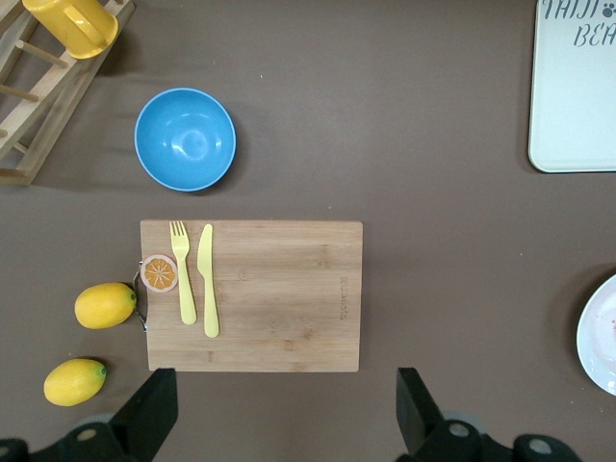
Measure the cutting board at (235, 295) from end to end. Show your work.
Real size ≈ 32.3 cm
Edges: (147, 295), (360, 295)
Apparent size = 360 - 147 = 213 px
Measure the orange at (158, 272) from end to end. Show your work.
Real size ≈ 5.7 cm
Edges: (158, 254), (158, 292)
Apparent size = 292 - 254 = 38 px
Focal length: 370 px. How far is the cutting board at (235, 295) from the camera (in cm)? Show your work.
Depth = focal length × real size / apparent size = 370 × 32.3 / 213 = 56.1 cm
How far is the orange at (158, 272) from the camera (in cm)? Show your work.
Depth = focal length × real size / apparent size = 370 × 5.7 / 38 = 55.5 cm
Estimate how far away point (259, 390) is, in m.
0.598
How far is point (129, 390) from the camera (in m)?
0.596
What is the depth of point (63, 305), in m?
0.576
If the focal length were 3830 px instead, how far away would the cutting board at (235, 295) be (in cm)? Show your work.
Depth = focal length × real size / apparent size = 3830 × 32.3 / 213 = 580.8 cm
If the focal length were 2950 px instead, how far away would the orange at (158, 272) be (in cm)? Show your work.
Depth = focal length × real size / apparent size = 2950 × 5.7 / 38 = 442.5 cm
